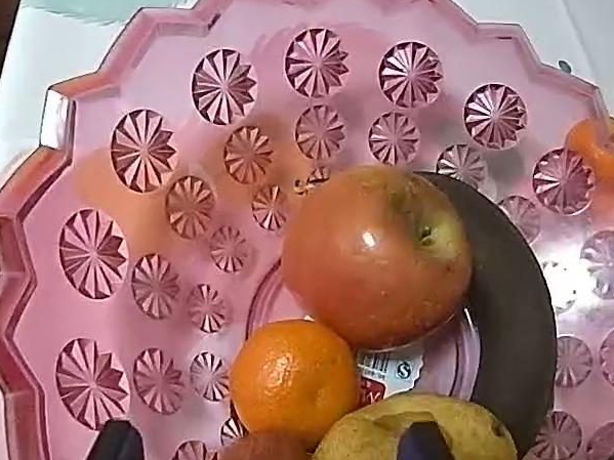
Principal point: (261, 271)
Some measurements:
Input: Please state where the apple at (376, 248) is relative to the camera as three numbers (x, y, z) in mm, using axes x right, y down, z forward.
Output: (38, -11, 209)
